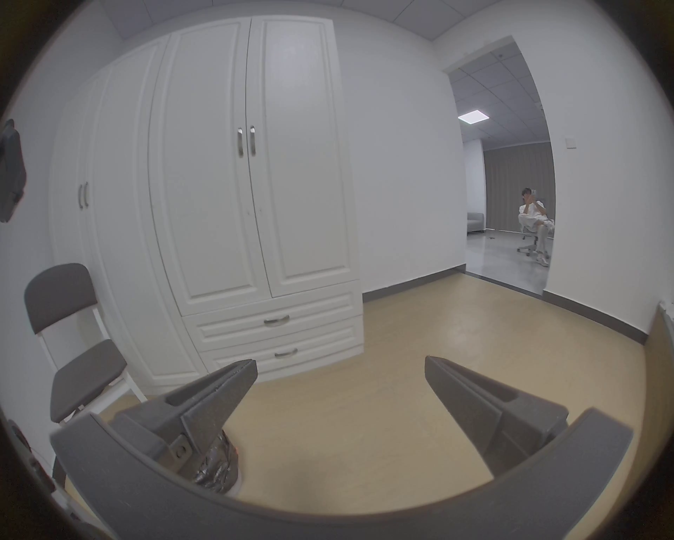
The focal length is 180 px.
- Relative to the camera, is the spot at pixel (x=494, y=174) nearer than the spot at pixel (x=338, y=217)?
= No
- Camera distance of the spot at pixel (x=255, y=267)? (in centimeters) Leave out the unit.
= 66.1
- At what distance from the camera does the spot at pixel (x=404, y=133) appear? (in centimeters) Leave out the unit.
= 124.9
